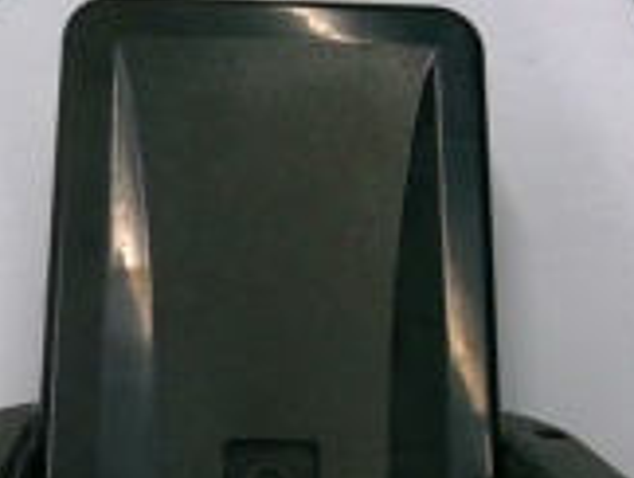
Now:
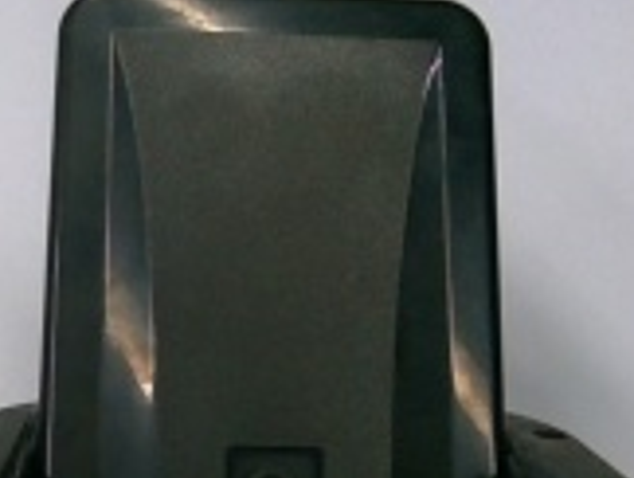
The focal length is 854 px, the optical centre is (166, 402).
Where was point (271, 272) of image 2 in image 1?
moved
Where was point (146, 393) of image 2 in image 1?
moved
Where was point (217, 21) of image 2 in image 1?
moved
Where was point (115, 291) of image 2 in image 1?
moved
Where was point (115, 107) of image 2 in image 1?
moved
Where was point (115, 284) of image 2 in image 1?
moved
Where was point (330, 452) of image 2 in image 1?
moved
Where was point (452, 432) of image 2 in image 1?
on the gripper
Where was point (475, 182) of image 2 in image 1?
on the gripper
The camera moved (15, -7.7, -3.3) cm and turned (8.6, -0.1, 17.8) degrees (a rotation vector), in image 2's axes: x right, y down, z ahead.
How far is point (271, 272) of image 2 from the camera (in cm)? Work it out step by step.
Match in image 1: it moved, so can't triangulate
Estimated depth: about 8.0 cm
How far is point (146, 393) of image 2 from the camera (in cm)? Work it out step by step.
Match in image 1: it moved, so can't triangulate
Estimated depth: about 7.8 cm
